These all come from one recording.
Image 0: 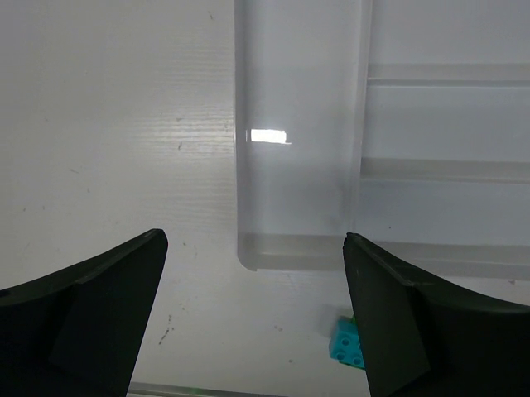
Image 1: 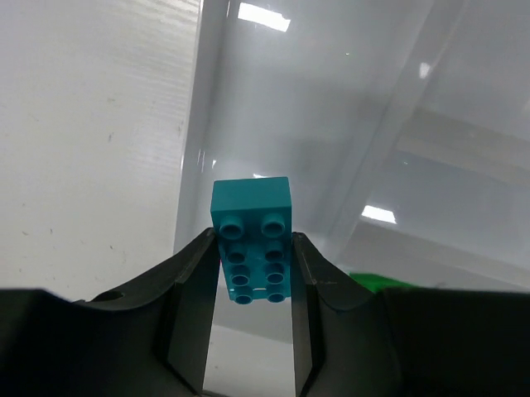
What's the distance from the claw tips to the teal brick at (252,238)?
1.4 centimetres, roughly.
